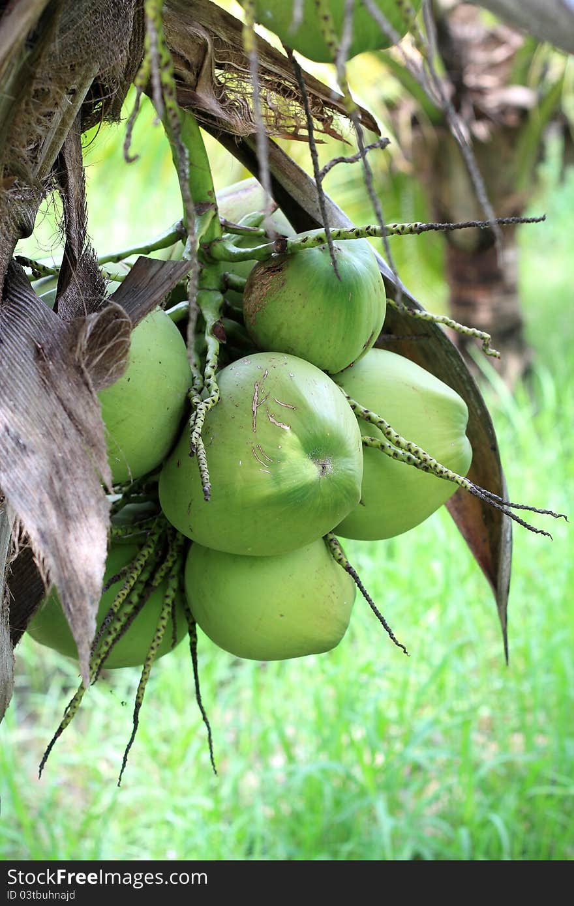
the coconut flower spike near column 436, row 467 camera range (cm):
119.7
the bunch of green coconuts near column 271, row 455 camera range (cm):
112.6
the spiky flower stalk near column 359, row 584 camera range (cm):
123.1
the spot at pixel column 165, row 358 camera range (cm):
113.9
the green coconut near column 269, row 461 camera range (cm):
112.4
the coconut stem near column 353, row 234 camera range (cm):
113.1
